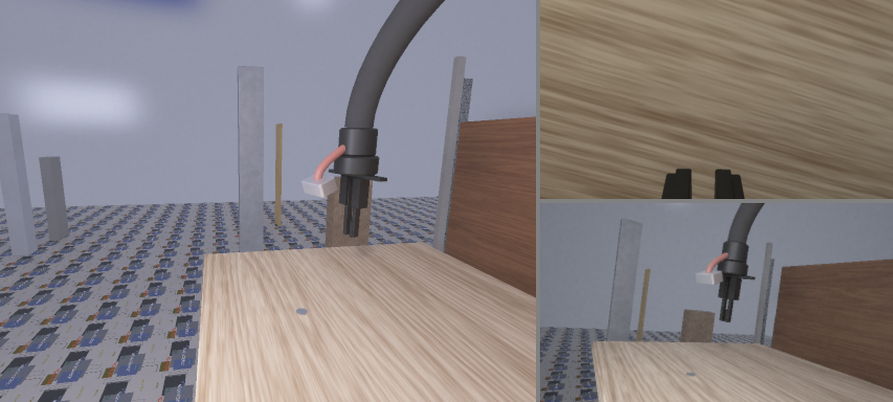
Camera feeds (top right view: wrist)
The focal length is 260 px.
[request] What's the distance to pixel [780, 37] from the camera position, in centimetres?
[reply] Roughly 18.7 centimeters from the viewpoint.
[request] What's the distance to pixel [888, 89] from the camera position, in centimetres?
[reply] 20.8 centimeters or so.
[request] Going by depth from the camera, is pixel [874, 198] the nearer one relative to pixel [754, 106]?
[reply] No.
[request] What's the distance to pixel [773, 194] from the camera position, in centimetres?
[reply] I'd say 24.1 centimeters.
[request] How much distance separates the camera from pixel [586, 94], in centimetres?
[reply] Roughly 19.4 centimeters from the viewpoint.
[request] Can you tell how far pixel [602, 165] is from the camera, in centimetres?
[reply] 21.9 centimeters or so.
